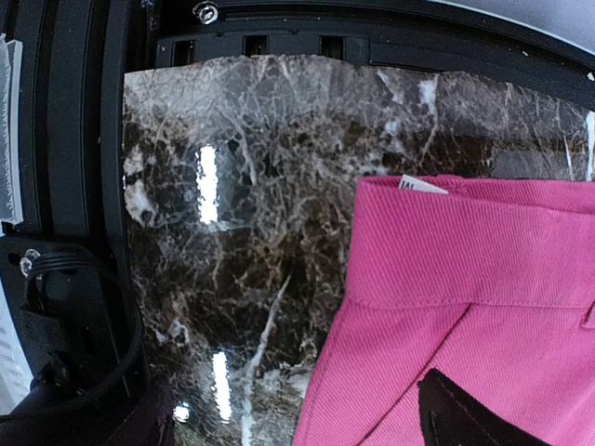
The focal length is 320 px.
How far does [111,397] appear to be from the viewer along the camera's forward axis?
11.9 cm

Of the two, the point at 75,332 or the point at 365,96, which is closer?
the point at 365,96

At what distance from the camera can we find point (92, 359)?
0.393ft

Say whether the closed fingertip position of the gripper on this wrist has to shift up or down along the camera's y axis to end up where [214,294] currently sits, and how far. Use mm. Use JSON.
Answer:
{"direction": "up", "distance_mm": 28}

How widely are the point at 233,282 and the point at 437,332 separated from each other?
79 millimetres

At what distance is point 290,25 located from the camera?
0.113 m

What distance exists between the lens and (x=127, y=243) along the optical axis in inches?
4.41

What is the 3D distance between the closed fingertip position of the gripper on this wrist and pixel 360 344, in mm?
29

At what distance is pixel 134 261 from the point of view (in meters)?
0.113

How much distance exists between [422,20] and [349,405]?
18.1cm

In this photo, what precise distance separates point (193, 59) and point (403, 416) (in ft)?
0.590

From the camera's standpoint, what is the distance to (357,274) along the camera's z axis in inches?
3.87

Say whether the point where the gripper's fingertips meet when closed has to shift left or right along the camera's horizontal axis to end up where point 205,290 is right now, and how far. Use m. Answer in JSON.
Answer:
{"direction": "left", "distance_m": 0.034}

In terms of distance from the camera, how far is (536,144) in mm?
95

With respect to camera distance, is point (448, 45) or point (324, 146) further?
point (448, 45)

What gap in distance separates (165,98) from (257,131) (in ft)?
0.115

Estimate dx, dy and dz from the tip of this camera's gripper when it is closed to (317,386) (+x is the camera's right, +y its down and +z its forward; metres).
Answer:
(0.009, 0.010, 0.021)

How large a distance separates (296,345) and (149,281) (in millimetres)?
62

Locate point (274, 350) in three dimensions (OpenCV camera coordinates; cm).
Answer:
(-0.6, 5.0, 11.9)

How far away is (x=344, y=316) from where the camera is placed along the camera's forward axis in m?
0.104

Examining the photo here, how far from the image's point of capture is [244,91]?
9.7cm

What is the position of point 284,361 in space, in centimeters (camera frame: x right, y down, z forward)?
(-0.2, 5.5, 12.0)

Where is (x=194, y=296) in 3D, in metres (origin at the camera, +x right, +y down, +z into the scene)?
(-0.036, 0.028, 0.115)

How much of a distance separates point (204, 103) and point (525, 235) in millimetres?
124

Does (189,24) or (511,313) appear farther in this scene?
(189,24)
